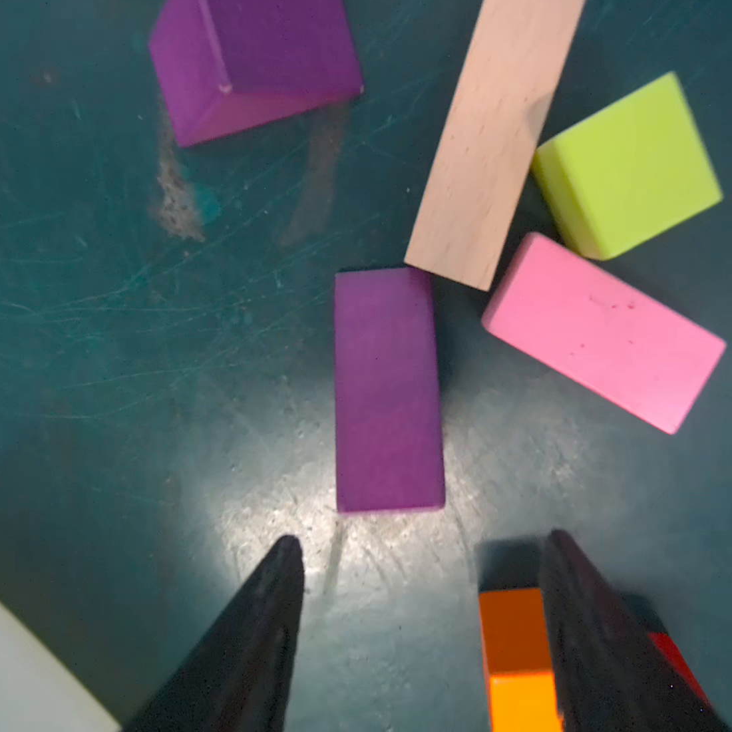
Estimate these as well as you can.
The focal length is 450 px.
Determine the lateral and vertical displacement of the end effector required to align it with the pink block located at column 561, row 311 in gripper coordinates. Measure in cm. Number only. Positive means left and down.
-3.9, -3.4

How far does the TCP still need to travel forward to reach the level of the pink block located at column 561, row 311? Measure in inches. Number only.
1.8

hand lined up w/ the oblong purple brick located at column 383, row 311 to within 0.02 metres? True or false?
False

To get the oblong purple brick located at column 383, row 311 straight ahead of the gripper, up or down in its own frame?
up

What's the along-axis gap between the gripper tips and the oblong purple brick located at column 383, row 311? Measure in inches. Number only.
1.9

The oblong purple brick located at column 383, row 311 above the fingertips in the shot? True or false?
True

